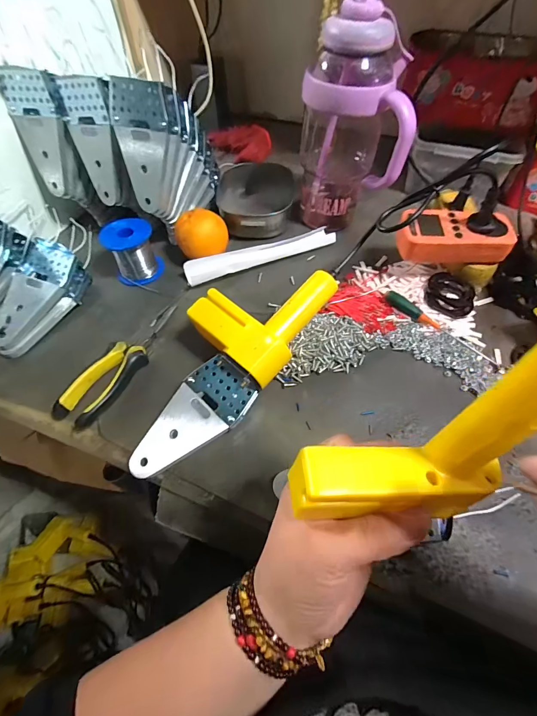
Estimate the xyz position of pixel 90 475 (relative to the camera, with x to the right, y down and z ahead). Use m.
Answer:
(-0.355, 0.235, 0.655)

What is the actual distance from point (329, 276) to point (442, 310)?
0.524 feet

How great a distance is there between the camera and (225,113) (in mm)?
698

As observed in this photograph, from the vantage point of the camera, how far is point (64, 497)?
958mm

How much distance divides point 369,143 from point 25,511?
1.28 metres

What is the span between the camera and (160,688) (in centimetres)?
19.2

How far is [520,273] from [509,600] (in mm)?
384

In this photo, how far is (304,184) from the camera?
49.4cm

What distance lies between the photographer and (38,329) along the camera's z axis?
0.40 meters

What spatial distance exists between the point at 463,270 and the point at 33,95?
1.916 ft

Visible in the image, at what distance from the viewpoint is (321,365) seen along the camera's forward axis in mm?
373

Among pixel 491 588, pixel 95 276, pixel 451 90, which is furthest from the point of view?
pixel 451 90

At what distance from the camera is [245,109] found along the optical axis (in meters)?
0.80

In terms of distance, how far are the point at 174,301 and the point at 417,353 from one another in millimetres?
308

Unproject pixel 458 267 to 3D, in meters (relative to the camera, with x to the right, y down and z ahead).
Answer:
(0.249, -0.119, 0.431)

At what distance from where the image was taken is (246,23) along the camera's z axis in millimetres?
688

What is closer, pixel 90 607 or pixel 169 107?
pixel 169 107

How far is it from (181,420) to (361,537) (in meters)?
0.20

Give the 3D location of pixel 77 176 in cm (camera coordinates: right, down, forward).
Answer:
(-27.2, -25.9, 46.9)

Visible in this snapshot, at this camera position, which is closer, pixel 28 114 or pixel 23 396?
pixel 23 396

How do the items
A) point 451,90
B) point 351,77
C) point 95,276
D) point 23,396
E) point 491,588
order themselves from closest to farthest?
1. point 491,588
2. point 23,396
3. point 351,77
4. point 95,276
5. point 451,90

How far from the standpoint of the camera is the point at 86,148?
0.43 metres
